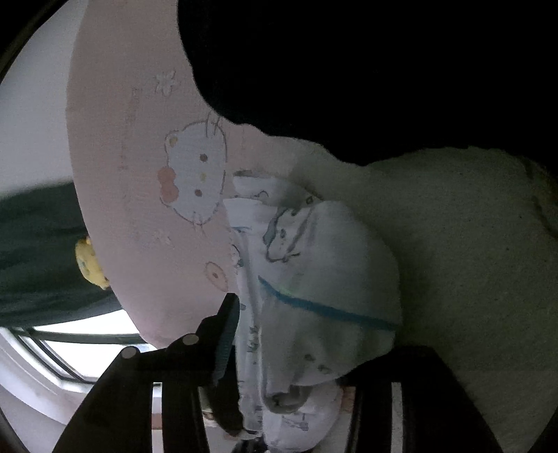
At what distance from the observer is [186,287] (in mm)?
490

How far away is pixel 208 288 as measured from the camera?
474 millimetres

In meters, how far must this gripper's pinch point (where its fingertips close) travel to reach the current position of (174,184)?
0.323

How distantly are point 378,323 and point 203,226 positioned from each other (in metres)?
0.364

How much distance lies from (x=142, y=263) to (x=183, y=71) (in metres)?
0.442

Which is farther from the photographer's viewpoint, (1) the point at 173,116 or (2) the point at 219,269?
(2) the point at 219,269

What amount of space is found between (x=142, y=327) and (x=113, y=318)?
206 millimetres

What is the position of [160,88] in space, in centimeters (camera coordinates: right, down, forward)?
(-20.7, -26.4, 26.8)

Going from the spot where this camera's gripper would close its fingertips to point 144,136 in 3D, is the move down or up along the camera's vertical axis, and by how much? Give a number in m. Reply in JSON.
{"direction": "up", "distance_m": 0.225}

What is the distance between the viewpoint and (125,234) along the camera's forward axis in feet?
1.377

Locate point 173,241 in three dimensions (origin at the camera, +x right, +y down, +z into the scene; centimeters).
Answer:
(-22.0, 0.7, 41.7)

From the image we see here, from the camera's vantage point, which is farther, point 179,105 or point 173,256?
point 173,256

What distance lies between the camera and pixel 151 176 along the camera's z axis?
1.149ft

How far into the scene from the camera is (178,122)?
302 mm

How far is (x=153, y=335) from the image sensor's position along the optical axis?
0.639 meters

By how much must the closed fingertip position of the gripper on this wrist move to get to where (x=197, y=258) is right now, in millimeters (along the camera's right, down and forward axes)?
(-169, 6, 297)

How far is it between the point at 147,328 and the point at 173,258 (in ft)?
1.312

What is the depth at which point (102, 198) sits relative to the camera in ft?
1.219

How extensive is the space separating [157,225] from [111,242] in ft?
0.592

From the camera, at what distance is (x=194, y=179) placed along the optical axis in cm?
34.2

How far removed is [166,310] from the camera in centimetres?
55.3

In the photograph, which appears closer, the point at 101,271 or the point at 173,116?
the point at 173,116

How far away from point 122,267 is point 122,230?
129 mm

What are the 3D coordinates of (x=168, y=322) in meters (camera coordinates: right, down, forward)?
(-0.346, 0.267, 0.586)
